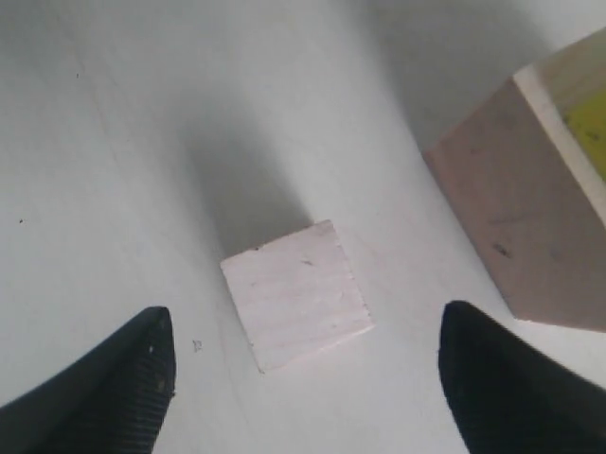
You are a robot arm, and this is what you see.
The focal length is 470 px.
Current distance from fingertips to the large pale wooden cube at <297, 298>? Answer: It's 35 mm.
